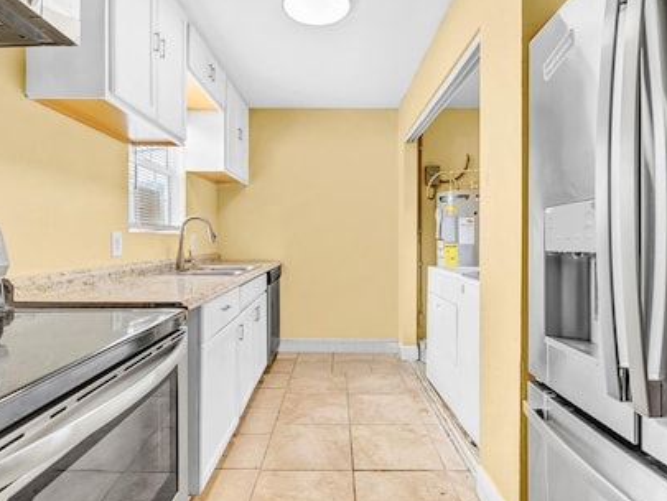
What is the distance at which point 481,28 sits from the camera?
6.63 feet

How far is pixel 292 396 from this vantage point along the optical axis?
3288 millimetres

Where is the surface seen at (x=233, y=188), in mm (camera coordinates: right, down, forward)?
(-966, -597, 4522)

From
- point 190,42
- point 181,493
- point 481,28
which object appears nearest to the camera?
point 181,493

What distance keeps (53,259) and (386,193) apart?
318cm

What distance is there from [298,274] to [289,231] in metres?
0.42

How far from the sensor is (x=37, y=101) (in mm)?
1734

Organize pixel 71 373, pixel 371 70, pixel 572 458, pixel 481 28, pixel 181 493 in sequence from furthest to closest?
pixel 371 70 > pixel 481 28 > pixel 181 493 > pixel 572 458 > pixel 71 373

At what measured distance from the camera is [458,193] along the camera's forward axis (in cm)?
367

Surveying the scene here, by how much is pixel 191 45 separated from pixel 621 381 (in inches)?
104

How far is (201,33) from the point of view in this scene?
2861 mm

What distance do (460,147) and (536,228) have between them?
3.33 meters

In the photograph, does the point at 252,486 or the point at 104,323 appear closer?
the point at 104,323

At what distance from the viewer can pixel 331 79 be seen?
3.71 meters

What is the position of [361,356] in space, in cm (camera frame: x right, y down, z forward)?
(26, 98, 440)

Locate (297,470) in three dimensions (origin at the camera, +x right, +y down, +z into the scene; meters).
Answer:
(-0.17, 1.04, 2.27)

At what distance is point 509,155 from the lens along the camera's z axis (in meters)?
1.68

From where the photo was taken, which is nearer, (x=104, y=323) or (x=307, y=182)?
(x=104, y=323)

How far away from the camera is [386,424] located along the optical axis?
2.81 metres

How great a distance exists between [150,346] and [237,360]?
1456 millimetres

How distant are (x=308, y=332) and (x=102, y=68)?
10.8 ft

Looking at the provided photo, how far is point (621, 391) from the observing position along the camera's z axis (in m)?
0.91

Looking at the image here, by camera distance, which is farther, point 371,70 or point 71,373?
point 371,70
